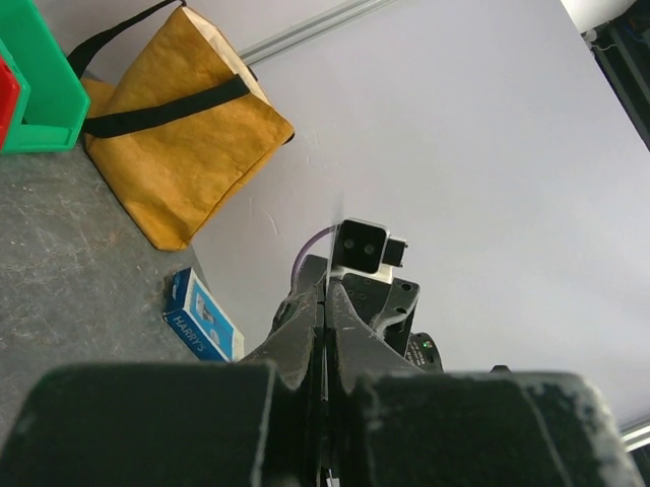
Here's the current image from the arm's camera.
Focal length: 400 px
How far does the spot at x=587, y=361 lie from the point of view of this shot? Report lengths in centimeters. 78.8 cm
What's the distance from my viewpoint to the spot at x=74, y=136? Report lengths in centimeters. 47.1 cm
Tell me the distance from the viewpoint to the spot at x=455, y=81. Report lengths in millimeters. 839 mm
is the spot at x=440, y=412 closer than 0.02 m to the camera No
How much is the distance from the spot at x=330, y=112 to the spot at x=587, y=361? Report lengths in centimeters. 73.4 cm
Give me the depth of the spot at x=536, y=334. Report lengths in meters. 0.792 m
